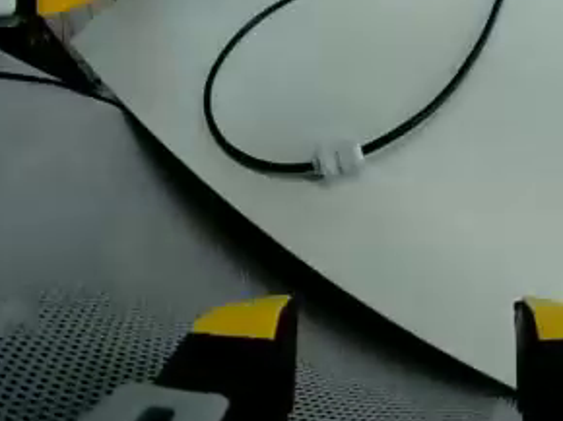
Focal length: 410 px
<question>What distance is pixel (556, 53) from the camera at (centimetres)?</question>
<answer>about 24.1 cm</answer>
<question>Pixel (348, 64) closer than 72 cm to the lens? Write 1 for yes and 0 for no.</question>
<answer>1</answer>
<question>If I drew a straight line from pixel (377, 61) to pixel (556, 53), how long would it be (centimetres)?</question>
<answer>about 14.4 cm</answer>
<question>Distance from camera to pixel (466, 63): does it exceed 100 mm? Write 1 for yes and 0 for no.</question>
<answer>1</answer>
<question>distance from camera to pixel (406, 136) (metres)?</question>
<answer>about 0.264 m</answer>
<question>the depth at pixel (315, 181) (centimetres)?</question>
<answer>about 27.8 cm</answer>
